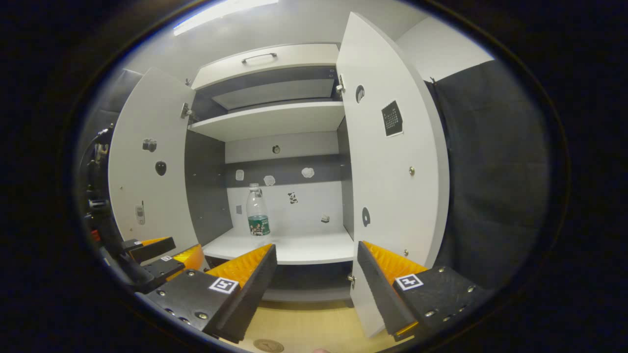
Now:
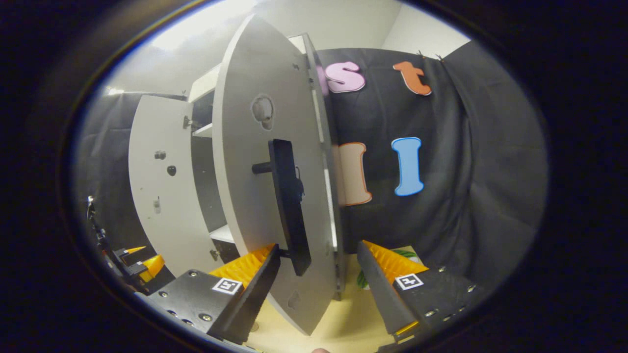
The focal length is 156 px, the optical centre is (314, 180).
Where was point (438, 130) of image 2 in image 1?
hidden
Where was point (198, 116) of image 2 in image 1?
[198, 107]
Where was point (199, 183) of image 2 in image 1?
[190, 187]
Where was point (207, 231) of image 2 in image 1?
[199, 245]
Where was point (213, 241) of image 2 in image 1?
[205, 258]
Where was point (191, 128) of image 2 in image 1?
[189, 119]
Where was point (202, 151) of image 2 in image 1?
[195, 150]
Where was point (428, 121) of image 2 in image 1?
hidden
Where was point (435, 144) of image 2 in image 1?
hidden
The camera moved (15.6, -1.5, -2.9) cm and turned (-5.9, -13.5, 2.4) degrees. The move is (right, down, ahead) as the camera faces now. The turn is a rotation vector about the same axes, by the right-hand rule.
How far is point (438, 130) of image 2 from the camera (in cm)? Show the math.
In image 1: hidden, so can't triangulate
Depth by eye ≈ 50.4 cm
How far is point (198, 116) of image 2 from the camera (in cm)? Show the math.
In image 1: (198, 107)
Lens distortion: too large to triangulate
Depth by eye ≈ 47.4 cm
